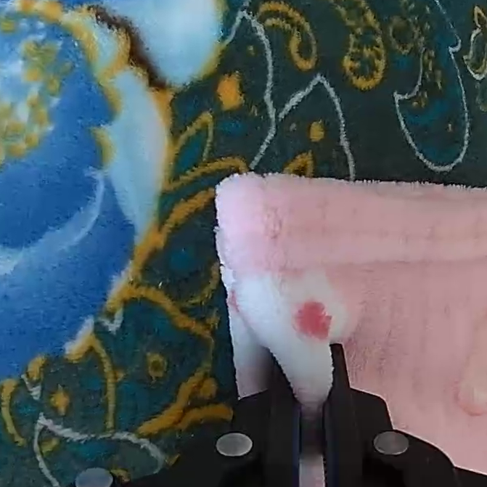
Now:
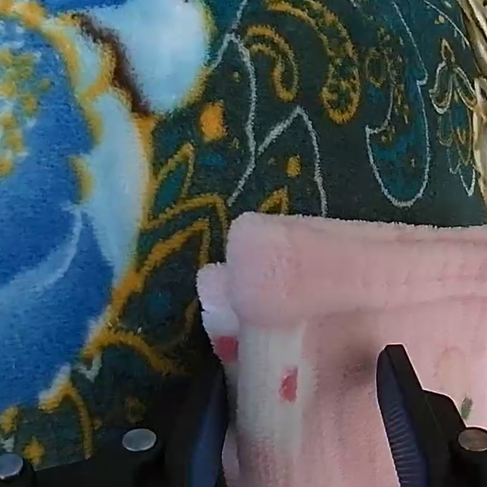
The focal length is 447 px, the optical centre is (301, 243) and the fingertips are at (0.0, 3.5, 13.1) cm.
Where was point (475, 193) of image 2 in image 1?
out of view
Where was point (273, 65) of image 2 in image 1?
[289, 37]
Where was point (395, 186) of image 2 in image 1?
[432, 151]
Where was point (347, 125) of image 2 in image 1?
[373, 92]
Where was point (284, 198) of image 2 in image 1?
[308, 162]
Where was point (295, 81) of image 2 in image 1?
[314, 51]
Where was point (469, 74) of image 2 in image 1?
out of view
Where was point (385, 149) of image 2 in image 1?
[417, 114]
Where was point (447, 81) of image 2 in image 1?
[483, 48]
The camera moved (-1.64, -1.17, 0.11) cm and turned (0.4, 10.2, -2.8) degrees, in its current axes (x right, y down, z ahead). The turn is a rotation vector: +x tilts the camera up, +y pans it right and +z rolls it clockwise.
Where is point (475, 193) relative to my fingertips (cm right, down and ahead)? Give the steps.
Match in image 1: out of view, so can't triangulate
Depth by eye ≈ 25.3 cm
Right of the camera ≈ 10.4 cm
Down from the camera ≈ -3.0 cm
From the fingertips = (right, down, depth) - fingertips = (10.4, -3.0, 25.3) - (0.0, 3.5, 13.1) = (10.4, -6.5, 12.2) cm
Between the fingers? no
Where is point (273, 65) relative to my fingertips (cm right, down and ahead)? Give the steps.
Match in image 1: (289, 37)
Lens distortion: noticeable, but triangulation still works here
Corrected for the turn = (289, 37) rotated by (-0.4, -10.2, 2.8) degrees = (219, 35)
Disparity in x = 219 - 273 = -54 px
Pixels from centre = 219 - 301 = -82 px
Depth = (focal length * move right - pixels from centre * move ahead) / disparity = (447 * (-1.64) - (-82) * 0.11) / (-54) = (-733.08 - (-9.02)) / (-54) = -724.06 / (-54) = 13.4 cm
Right of the camera ≈ -0.9 cm
Down from the camera ≈ -5.6 cm
From the fingertips = (right, down, depth) - fingertips = (-0.9, -5.6, 13.4) - (0.0, 3.5, 13.1) = (-0.9, -9.1, 0.3) cm
Between the fingers? no
